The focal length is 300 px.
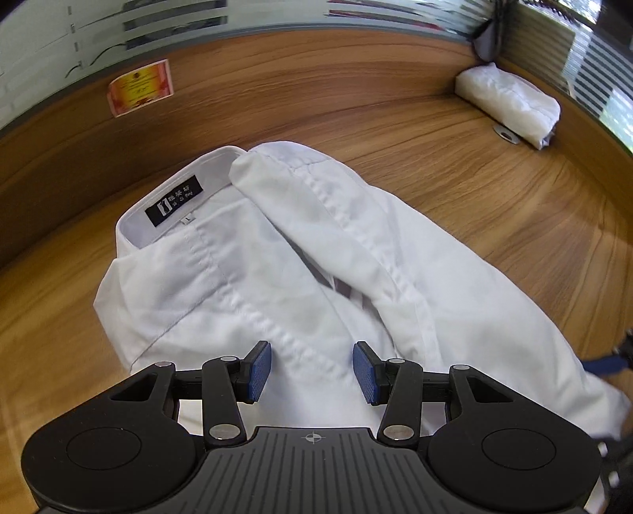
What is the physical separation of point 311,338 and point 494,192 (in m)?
0.286

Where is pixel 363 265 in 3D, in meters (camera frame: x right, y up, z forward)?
(0.025, 0.001, 0.155)

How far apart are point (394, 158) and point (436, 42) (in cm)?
27.7

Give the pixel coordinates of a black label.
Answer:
(174, 206)

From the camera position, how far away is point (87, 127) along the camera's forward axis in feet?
0.573

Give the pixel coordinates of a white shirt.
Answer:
[317,277]

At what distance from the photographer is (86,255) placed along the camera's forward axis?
0.195 metres

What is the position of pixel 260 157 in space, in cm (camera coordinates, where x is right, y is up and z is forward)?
(-3.5, 7.1, 17.8)

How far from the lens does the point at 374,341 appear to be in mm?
153

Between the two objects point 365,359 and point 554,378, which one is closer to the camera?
point 365,359

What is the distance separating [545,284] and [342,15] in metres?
0.363

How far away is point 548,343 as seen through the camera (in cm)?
16.1

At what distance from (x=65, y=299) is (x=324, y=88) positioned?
35.2 centimetres

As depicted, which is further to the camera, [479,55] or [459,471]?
[479,55]

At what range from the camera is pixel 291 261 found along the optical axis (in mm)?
152

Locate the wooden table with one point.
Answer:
(495,198)

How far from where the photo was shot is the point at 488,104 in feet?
1.427

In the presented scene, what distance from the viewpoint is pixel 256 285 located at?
0.484ft

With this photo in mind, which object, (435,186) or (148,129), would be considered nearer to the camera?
(148,129)

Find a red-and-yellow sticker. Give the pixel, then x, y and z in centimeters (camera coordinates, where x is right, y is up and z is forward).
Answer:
(141, 87), at (-15.0, 15.5, 18.5)

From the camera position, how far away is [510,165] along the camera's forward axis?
34.2cm
